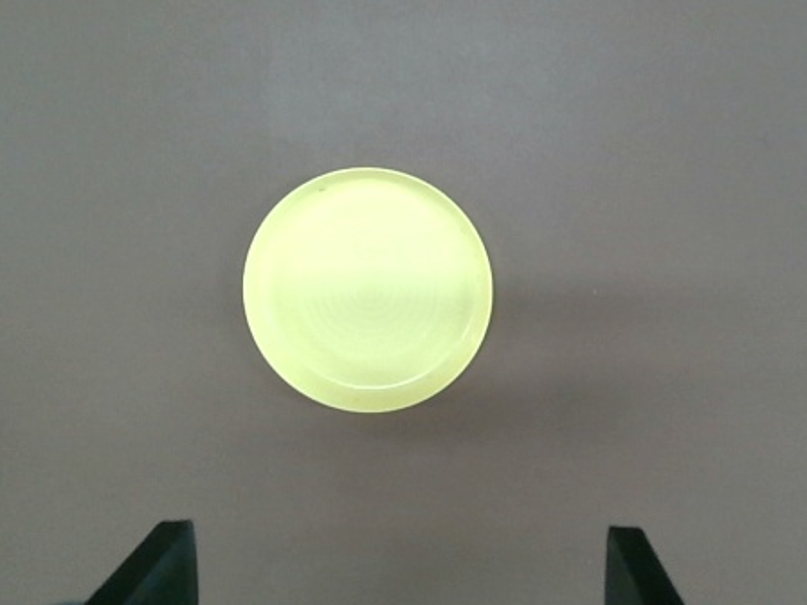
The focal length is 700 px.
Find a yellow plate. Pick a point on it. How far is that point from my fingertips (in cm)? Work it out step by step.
Where the fingertips would meet: at (407, 541), depth ≈ 16.4 cm
Yellow plate: at (366, 267), depth ≈ 53.2 cm
Ahead = object depth - fingertip depth = 53.2 - 16.4 = 36.8 cm
Right of the fingertips ≈ -5.5 cm
Down from the fingertips ≈ -7.5 cm
Distance = √(ahead² + right² + down²) = √(36.8² + (-5.5)² + (-7.5)²) = 38.0 cm
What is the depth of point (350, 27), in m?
0.506
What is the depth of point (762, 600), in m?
0.578
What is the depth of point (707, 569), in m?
0.574
